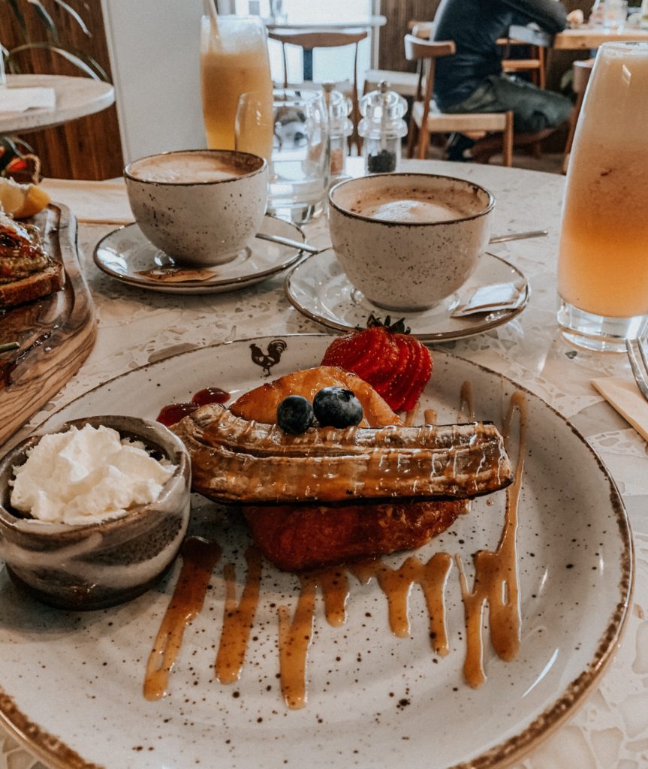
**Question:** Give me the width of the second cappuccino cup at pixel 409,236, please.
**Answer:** 9.1 centimeters

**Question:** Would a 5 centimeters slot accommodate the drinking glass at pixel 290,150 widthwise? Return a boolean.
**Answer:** false

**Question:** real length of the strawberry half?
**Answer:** 5.2 centimeters

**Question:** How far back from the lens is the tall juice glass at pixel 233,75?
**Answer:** 78.5 centimeters

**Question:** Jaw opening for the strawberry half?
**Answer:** 3.7 centimeters

